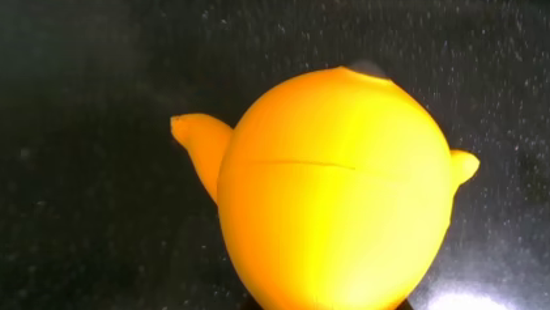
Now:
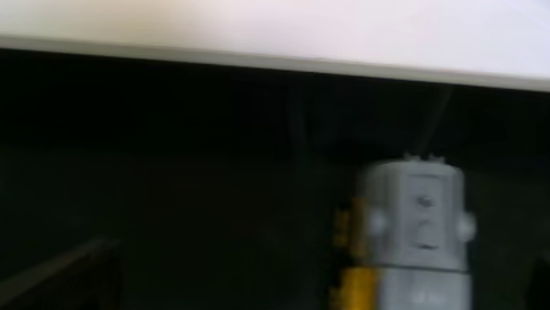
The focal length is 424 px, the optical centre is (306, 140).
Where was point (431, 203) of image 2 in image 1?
out of view
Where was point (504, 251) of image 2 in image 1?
out of view
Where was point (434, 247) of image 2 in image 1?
out of view
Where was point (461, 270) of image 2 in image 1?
out of view
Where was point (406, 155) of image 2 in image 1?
out of view
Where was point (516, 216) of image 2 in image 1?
out of view
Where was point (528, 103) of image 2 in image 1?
out of view
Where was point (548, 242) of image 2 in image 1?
out of view
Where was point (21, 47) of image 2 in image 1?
out of view
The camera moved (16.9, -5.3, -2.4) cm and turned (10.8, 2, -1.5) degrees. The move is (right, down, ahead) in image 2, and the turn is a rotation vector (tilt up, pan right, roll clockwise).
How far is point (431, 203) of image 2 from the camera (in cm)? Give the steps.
In image 1: out of view, so can't triangulate
Estimated depth ≈ 19.8 cm
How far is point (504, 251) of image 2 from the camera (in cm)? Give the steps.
In image 1: out of view, so can't triangulate
Estimated depth ≈ 26.4 cm
